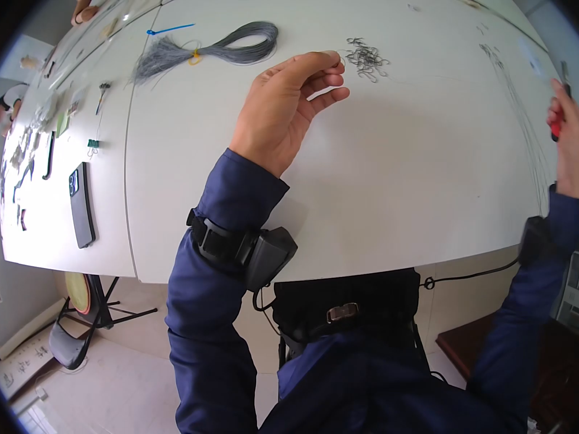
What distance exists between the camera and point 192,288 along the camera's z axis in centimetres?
20.0

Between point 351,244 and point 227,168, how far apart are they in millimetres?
159

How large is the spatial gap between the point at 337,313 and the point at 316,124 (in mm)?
327

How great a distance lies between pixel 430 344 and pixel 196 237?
1465 millimetres

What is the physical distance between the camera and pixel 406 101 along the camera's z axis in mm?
228

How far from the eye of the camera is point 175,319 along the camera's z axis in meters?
0.200

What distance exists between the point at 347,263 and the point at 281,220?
0.303 feet

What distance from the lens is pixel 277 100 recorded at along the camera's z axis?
0.506 feet

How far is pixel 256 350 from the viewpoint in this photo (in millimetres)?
1462

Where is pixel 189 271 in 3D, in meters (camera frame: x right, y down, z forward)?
(-0.101, 0.053, 0.201)

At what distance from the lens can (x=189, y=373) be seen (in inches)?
6.79

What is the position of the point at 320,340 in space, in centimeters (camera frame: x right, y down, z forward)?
(5.3, 21.6, 34.3)

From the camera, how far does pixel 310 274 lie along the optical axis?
25.9cm

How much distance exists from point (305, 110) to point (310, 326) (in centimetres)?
37.5

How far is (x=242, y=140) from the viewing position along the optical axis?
166mm

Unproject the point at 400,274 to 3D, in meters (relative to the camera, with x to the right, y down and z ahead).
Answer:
(0.237, 0.122, 0.421)

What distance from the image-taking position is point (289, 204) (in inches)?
10.01

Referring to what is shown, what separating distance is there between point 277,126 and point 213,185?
7.3cm
